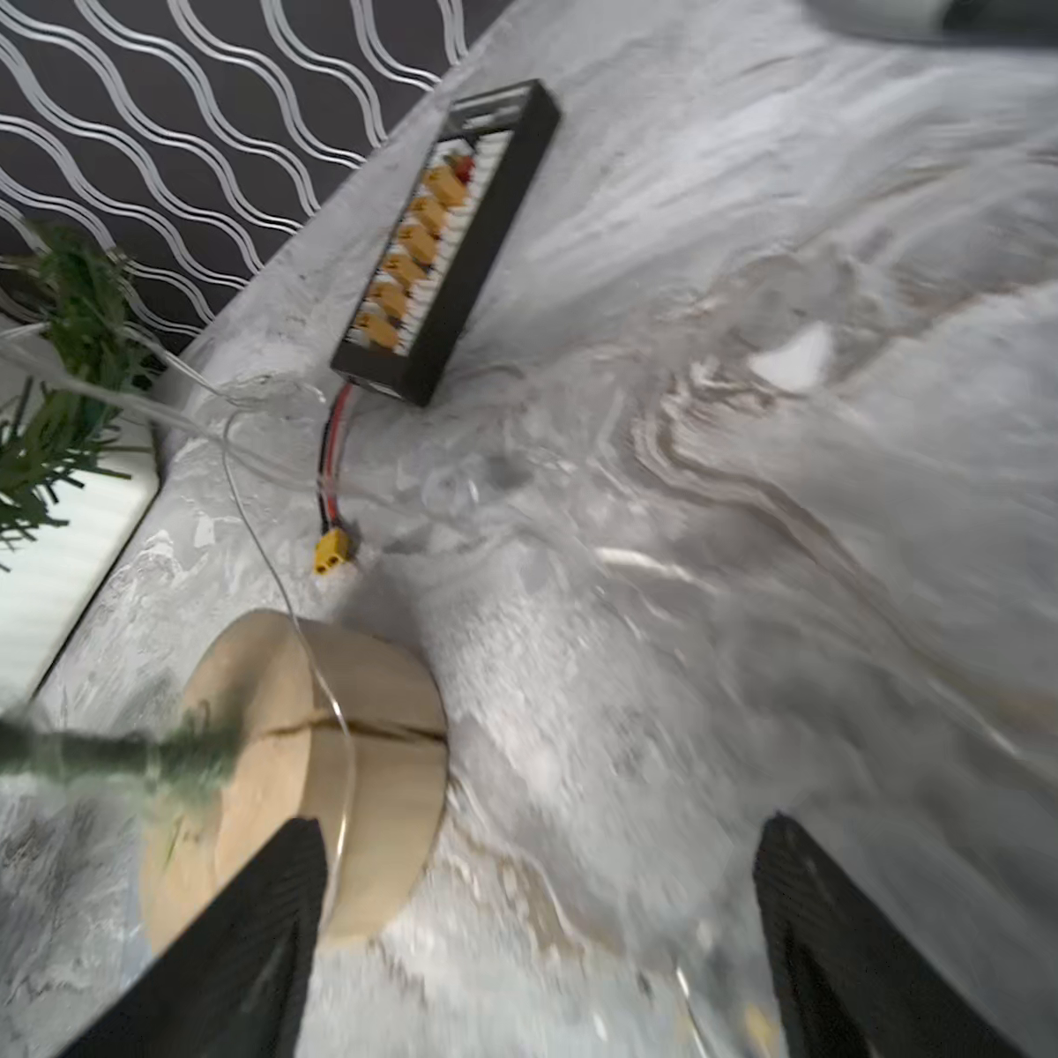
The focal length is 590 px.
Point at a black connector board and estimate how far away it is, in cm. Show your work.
Pixel: (495, 134)
Endpoints: (376, 389), (518, 83)
Span in the image = √((518 − 376)² + (389 − 83)²) = 337 px
True span ≈ 14.6 cm
Distance = focal length × true span / span in the image = 590 × 14.6 / 337 = 25.6 cm
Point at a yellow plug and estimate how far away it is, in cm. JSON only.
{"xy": [337, 545], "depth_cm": 25.7}
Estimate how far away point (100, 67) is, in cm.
40.4
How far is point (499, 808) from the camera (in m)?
0.171
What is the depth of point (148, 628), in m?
0.378
